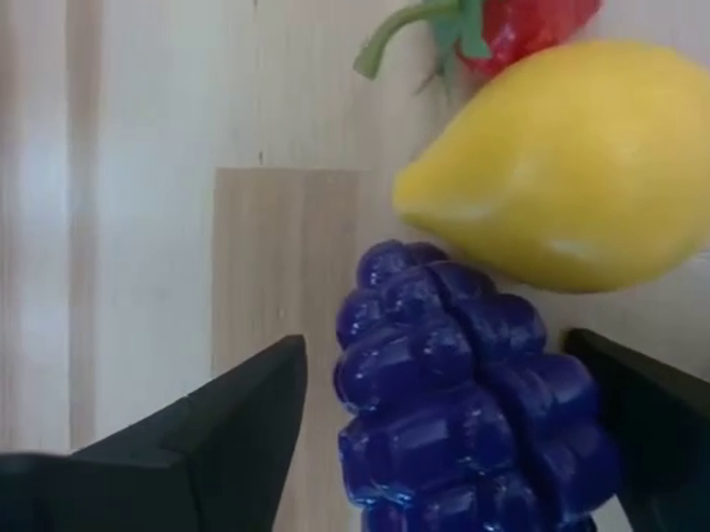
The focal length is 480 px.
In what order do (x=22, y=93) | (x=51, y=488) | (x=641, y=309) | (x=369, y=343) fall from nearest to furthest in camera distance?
(x=51, y=488) → (x=369, y=343) → (x=641, y=309) → (x=22, y=93)

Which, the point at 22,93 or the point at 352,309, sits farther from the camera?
the point at 22,93

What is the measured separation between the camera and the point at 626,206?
0.200ft

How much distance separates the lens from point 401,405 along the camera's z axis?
2.70 inches

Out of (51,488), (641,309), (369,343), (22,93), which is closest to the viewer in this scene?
(51,488)

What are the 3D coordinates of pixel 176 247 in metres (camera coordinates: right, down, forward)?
(-0.044, -0.005, 0.122)

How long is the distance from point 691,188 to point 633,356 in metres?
0.04

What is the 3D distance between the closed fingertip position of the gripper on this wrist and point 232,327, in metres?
0.05

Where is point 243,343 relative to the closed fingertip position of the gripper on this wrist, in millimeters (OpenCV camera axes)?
(-47, 0, 12)

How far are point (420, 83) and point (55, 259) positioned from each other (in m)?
0.10

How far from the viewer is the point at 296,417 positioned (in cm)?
9.8

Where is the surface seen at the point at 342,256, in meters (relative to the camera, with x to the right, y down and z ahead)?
(-0.003, -0.002, 0.112)

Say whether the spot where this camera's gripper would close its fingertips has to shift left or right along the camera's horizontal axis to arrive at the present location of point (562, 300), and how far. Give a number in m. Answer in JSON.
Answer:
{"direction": "right", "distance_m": 0.025}

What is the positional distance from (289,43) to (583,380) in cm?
9.3

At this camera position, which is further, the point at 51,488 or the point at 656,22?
the point at 656,22

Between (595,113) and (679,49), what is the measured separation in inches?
1.93

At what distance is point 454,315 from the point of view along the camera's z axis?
74 millimetres

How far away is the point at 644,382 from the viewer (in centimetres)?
7.6

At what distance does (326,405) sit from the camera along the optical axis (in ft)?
0.38

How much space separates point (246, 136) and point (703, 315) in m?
0.11

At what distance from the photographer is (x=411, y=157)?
10.5cm

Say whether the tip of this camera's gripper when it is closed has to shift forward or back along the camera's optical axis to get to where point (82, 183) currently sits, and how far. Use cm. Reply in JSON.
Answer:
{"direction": "forward", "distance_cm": 1.9}

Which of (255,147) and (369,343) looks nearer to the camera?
(369,343)

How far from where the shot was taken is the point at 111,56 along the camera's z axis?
12.2cm

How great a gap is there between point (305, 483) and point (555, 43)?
11.0 centimetres

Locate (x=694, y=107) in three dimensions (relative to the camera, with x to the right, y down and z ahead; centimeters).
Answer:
(4.6, -2.2, 6.1)

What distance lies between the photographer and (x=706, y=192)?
0.06m
